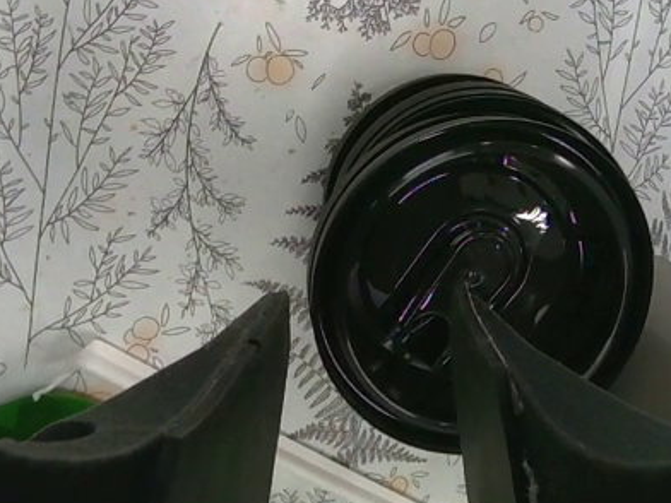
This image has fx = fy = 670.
Operator: Compared with the surface at (380,233), is the surface at (154,502) closer to the camera? Yes or no?
Robot: yes
Operator: How far does the camera sit from the surface at (276,327)? Answer in cm. Round it. Say it as you would aloud.
Robot: thirteen centimetres
Operator: Estimate how far from the lens the surface at (635,279) is. Answer in cm. Round it. Say it as you would aloud.
Robot: seventeen centimetres
Operator: how far the surface at (433,213) from the surface at (43,300)
Answer in cm. Round it. Say it as you would aloud.
Robot: fifteen centimetres
Operator: Is the surface at (247,48) out past 36 centimetres from the camera? Yes or no?
Robot: no
Operator: Say which is more distant from the camera: the surface at (43,300) or the surface at (433,213).
Robot: the surface at (43,300)
Operator: Not the pixel distance, the real one: how far is the surface at (276,327) from the surface at (247,48)? Answer in cm. Round it. Say it as you would aloud.
Robot: thirteen centimetres
